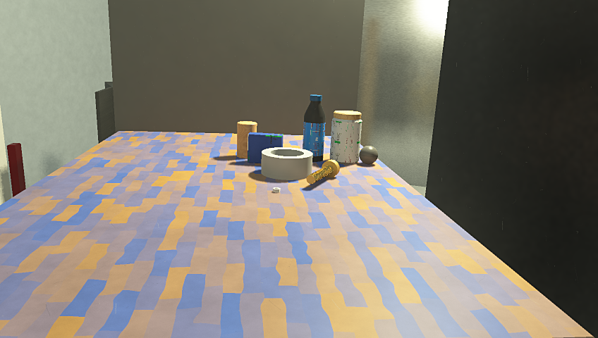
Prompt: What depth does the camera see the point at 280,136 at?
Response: 1.080 m.

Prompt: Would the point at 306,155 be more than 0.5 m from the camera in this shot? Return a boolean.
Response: True

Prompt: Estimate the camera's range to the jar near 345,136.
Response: 1.111 m.

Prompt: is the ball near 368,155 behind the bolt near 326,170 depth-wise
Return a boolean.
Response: True

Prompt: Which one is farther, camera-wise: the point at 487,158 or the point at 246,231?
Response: The point at 487,158.

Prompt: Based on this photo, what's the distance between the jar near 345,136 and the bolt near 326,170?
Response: 0.177 m.

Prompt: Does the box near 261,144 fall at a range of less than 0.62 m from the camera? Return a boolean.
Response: False

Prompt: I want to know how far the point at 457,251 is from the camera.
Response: 0.646 m.

